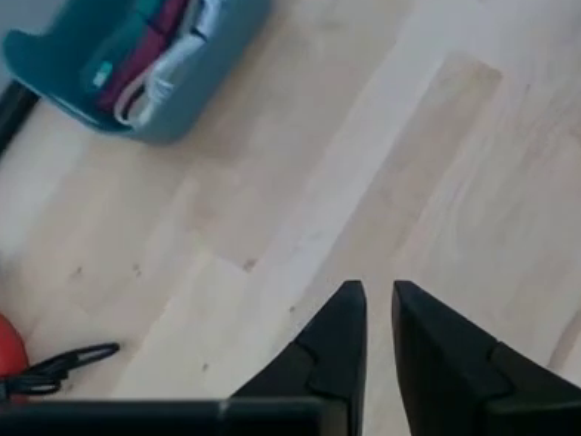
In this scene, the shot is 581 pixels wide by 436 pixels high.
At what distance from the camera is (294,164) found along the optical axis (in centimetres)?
40.6

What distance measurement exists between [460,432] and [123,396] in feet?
1.306

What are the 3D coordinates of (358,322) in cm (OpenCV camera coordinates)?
(1.2, 1.8, 8.1)

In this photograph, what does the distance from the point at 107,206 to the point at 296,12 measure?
0.783ft

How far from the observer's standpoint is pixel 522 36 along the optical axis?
383mm

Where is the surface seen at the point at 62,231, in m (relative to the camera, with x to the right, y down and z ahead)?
(-0.199, 0.012, 0.437)

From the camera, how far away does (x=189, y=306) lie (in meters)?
0.407

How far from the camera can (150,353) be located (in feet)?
1.338

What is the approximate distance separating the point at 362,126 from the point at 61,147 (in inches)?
10.70

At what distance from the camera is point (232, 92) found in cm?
42.4

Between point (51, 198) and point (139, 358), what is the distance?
0.537 feet

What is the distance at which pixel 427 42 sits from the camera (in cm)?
39.8

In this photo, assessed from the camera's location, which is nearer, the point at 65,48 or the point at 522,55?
the point at 522,55

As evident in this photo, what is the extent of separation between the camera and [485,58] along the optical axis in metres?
0.387

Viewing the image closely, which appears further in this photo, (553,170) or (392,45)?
(392,45)

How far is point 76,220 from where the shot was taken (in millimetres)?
436

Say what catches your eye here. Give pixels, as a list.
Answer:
- black cord (22, 374)

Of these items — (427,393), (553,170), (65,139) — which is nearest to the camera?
(427,393)
